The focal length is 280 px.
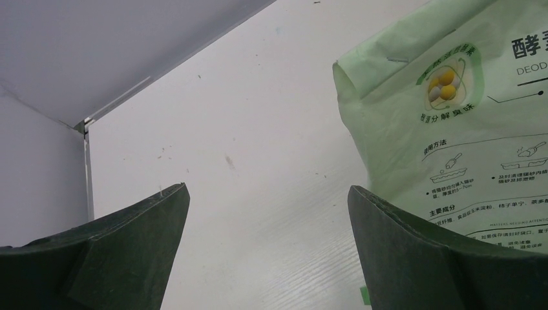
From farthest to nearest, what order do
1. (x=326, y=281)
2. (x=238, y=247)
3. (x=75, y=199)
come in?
(x=75, y=199) > (x=238, y=247) > (x=326, y=281)

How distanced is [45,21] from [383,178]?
22.72 inches

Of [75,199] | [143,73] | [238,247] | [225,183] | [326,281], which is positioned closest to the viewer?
[326,281]

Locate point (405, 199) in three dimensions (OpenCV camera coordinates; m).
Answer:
(0.088, 0.028, 0.192)

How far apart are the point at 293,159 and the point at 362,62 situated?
27.2cm

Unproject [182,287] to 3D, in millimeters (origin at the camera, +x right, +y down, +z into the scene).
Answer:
(-128, 173, 375)

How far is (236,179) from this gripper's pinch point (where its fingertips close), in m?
0.269

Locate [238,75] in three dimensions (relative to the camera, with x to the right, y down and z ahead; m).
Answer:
(-0.071, -0.148, 0.498)

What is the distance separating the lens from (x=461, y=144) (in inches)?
7.07

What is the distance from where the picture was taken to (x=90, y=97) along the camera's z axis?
1.937 ft

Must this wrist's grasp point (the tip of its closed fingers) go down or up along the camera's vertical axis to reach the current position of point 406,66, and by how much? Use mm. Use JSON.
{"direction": "up", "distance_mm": 62}

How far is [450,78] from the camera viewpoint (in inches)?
6.39

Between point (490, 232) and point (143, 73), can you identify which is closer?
point (490, 232)

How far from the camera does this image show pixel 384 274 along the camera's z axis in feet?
0.320

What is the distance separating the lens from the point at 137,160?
50.2 centimetres

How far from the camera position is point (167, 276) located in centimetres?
12.2

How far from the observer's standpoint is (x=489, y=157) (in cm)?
18.0

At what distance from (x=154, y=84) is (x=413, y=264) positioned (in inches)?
23.80

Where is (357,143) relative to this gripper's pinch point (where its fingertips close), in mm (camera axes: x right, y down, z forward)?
(47, -25, 2)

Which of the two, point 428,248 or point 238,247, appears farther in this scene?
point 238,247

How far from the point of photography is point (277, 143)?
1.354 ft

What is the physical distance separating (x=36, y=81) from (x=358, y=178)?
23.74 inches

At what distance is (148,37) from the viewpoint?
0.540 m

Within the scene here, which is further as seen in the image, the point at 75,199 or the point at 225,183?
the point at 75,199

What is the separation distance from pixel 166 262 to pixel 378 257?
8.7 centimetres

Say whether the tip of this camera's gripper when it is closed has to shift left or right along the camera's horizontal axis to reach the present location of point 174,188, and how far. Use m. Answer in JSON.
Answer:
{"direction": "left", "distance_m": 0.045}

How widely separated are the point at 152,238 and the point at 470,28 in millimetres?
181
